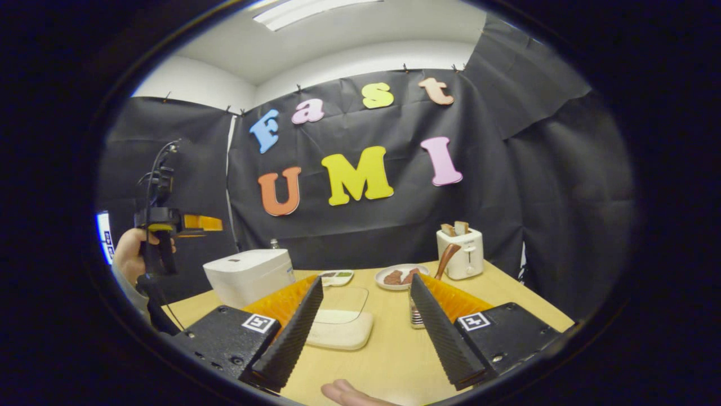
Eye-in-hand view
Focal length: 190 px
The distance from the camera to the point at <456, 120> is 794 millimetres.
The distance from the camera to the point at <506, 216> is 745 millimetres.
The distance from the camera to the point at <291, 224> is 884 millimetres.
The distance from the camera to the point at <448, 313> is 80 millimetres.
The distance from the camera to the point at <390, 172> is 876 millimetres.
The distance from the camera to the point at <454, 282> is 465 millimetres.
